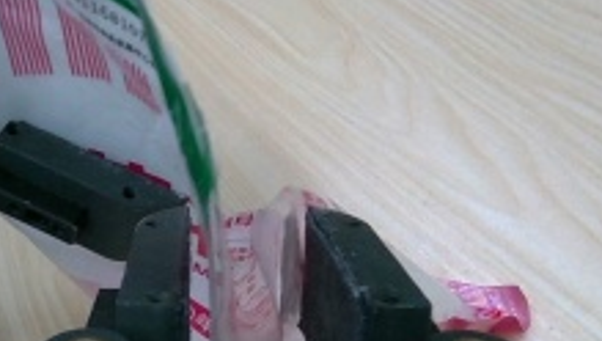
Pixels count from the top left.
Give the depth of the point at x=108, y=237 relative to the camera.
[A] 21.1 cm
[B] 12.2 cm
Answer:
B
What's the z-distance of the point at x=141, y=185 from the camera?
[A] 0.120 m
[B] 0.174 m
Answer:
A
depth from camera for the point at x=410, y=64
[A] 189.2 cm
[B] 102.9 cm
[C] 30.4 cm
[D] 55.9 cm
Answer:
C
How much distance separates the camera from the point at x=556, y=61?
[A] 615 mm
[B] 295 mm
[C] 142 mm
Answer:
B
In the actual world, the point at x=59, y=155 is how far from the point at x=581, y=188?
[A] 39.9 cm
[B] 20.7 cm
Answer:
B
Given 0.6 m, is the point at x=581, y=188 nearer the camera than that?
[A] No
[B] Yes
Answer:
B
